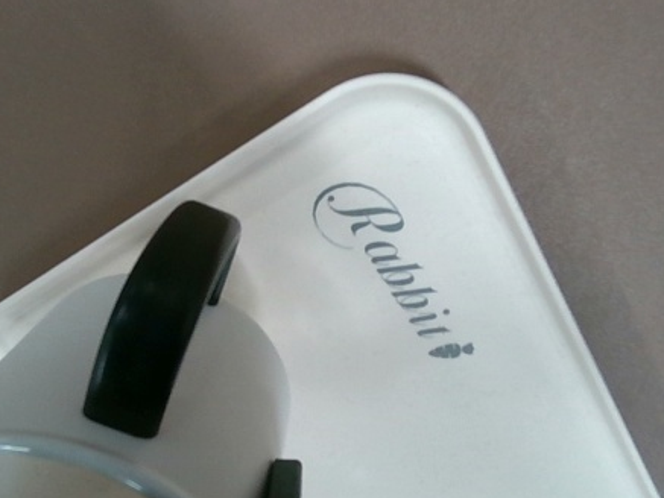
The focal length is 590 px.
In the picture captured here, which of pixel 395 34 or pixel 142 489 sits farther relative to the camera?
pixel 395 34

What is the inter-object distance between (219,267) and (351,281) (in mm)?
103

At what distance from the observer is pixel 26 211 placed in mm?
213

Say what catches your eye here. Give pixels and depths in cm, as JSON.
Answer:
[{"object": "cup", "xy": [125, 407], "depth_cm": 11.2}, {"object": "tray", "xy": [518, 422], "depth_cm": 24.9}]

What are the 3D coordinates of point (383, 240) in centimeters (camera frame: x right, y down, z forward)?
(1.8, -0.3, 21.4)

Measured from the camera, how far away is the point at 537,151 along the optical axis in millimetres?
203

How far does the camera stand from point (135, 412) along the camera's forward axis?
0.368ft

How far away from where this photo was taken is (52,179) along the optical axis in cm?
20.8

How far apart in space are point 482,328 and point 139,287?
0.15 meters

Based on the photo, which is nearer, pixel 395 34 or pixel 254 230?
pixel 395 34

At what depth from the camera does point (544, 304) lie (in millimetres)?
225

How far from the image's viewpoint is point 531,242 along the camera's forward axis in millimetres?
207

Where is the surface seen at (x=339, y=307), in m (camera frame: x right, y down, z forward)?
(0.003, 0.023, 0.226)

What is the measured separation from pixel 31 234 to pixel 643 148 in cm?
21.9

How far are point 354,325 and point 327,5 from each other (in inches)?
4.48

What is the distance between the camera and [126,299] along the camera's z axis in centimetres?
11.1

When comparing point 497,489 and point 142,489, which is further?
point 497,489

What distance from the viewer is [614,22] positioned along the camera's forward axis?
187mm
